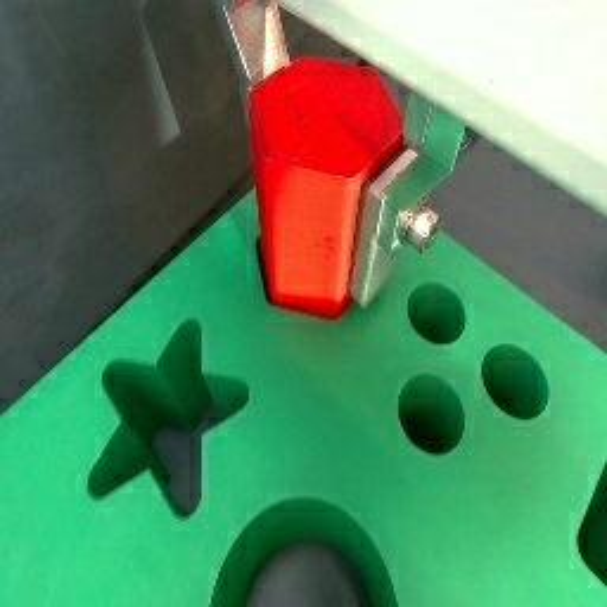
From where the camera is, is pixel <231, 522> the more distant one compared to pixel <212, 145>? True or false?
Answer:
False
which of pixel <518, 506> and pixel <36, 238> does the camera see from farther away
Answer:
pixel <36, 238>
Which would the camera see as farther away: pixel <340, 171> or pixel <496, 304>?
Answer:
pixel <496, 304>
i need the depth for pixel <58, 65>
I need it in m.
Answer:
0.191
